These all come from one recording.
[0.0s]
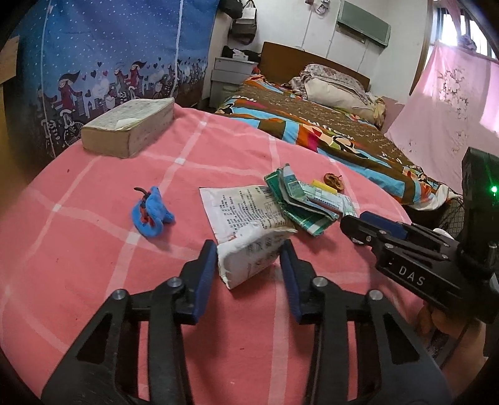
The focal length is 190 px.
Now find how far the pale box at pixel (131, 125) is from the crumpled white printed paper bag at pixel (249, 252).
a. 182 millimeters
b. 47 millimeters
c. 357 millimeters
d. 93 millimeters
a
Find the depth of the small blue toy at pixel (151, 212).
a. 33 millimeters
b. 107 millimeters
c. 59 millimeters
b
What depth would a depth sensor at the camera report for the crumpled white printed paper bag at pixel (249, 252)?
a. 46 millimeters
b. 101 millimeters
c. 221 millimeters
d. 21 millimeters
b
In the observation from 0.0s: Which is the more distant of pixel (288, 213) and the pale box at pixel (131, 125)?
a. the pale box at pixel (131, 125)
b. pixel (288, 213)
a
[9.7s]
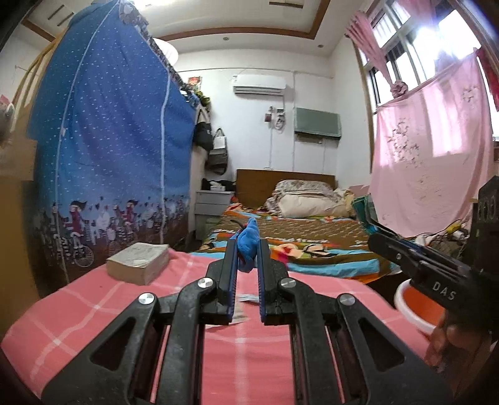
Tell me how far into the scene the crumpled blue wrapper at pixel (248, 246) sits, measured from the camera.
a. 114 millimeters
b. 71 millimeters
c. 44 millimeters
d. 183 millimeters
a
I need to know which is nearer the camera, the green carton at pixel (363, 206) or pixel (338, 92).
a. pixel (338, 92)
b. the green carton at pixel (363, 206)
b
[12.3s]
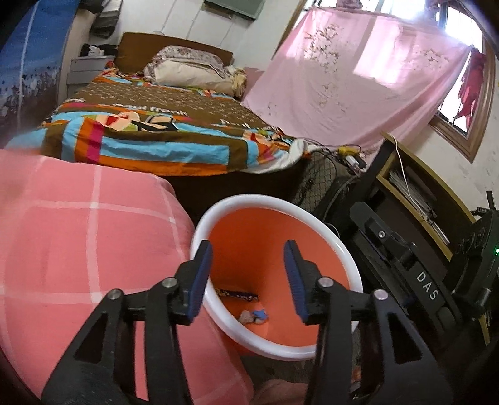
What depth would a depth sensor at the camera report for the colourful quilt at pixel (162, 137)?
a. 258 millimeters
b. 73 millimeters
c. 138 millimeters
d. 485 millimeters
d
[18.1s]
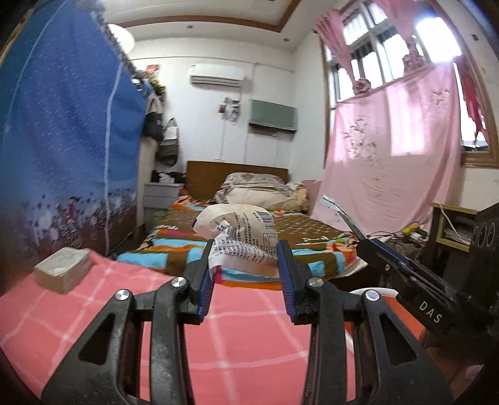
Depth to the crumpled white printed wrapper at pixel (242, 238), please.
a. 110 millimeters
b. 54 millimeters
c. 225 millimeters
a
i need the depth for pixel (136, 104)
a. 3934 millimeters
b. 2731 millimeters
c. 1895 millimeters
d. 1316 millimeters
d
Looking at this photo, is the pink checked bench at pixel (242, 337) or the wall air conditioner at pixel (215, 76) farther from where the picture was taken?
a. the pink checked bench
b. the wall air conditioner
b
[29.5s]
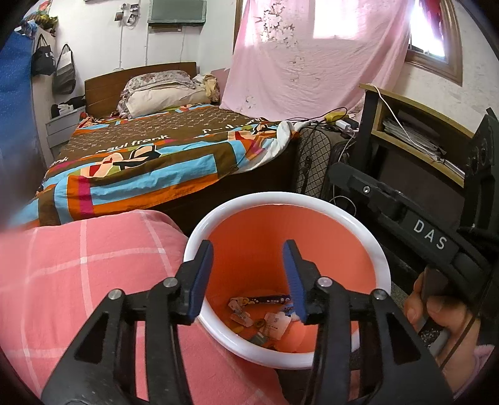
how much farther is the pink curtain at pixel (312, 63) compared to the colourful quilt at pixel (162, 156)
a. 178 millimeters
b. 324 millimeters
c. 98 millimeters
b
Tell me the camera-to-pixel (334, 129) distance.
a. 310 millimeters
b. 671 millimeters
b
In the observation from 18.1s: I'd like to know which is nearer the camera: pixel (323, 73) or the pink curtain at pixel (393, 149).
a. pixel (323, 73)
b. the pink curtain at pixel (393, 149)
b
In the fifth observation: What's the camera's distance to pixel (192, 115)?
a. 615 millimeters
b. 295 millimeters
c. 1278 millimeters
c
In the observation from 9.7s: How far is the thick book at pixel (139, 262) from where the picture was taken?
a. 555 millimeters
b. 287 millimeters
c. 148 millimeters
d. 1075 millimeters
b
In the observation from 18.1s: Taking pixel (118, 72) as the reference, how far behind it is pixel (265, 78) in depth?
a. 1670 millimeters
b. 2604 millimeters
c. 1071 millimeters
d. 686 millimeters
a
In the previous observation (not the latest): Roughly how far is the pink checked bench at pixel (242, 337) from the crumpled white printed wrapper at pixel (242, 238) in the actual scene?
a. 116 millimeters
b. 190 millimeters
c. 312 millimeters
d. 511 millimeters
b
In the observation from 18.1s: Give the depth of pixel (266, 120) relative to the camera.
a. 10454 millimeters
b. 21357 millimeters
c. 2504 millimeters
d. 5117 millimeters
c
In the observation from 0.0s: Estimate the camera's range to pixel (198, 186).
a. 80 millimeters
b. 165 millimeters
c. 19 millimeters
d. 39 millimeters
b
